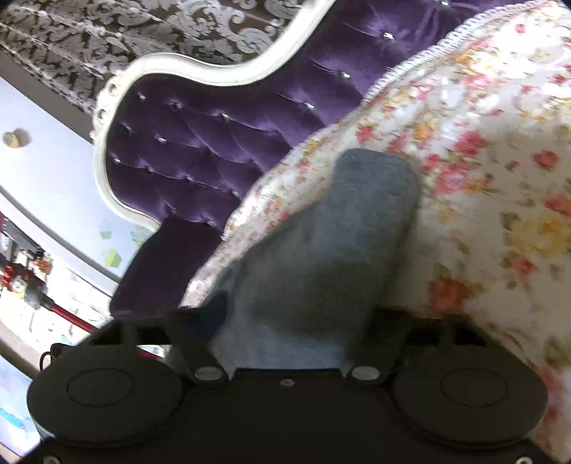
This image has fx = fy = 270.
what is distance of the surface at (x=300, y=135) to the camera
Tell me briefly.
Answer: 45.3 centimetres.
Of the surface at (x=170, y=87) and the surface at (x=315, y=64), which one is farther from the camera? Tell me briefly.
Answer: Looks like the surface at (x=170, y=87).
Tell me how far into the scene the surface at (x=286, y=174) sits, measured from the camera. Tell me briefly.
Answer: It's about 38.0 centimetres away.
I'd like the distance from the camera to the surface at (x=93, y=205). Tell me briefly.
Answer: 69.8 centimetres, roughly.
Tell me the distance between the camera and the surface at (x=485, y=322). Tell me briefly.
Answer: About 7.9 centimetres from the camera.
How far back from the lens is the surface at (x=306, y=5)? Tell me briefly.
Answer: Roughly 28.0 centimetres from the viewpoint.
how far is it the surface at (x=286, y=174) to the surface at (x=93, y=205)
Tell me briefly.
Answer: 71.4 centimetres or so.
